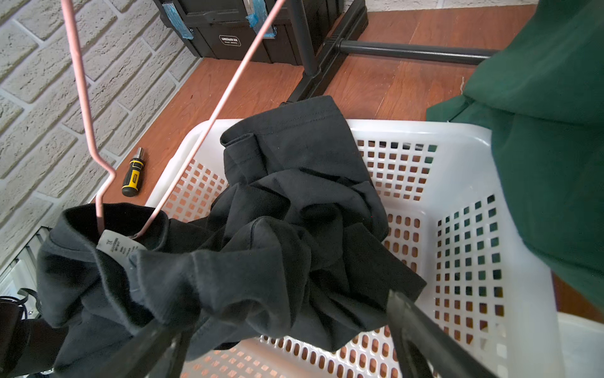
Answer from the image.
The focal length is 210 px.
<question>how far from the black t-shirt @ (294, 213) are the gripper tips right now
Use metres. Answer in JSON.</question>
<answer>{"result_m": 0.121}</answer>
<question>To reach the white basket @ (458, 137), how far do I go left or right, up or down, forward or back, in metres? Answer in JSON. Positive means left and up and forward.</question>
<answer>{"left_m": -0.138, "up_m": 0.042, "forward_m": 0.113}</answer>
